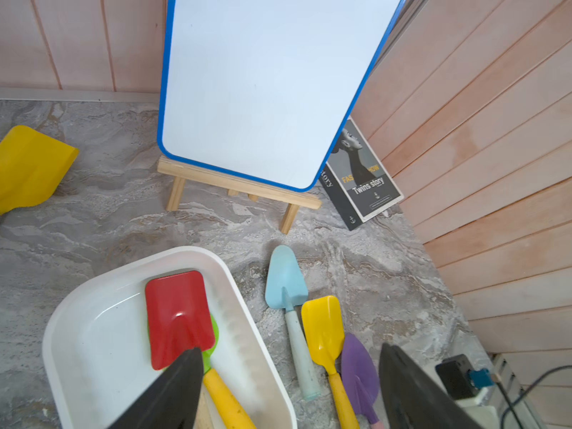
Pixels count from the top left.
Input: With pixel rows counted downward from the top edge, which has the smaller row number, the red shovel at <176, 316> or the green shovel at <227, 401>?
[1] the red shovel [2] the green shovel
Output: [1]
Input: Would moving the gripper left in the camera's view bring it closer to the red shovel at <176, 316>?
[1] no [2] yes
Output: [2]
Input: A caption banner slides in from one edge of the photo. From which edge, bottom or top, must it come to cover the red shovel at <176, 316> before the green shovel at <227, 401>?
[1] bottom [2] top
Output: [2]
